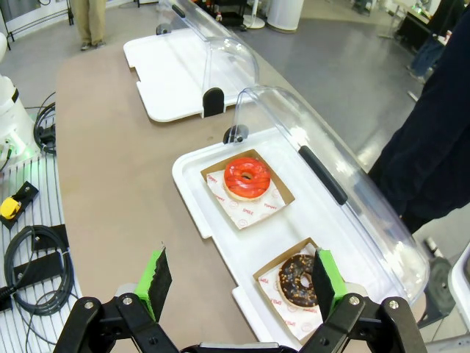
Query: For grasp planning, which is the physically smaller object: the cardboard box at (286, 195) or the red donut at (247, 176)?
Result: the red donut
Query: How do I get the cardboard box at (286, 195) to the location of the red donut at (247, 176)? Answer in camera directions: left/right, up/down, forward/back. Measure in centimetres.
Result: left 7.6 centimetres, up 3.5 centimetres and forward 0.8 centimetres
Query: With respect to the picture, does the chocolate donut at (301, 296) head down or up to reach the cardboard box at (286, 195)?
Result: up
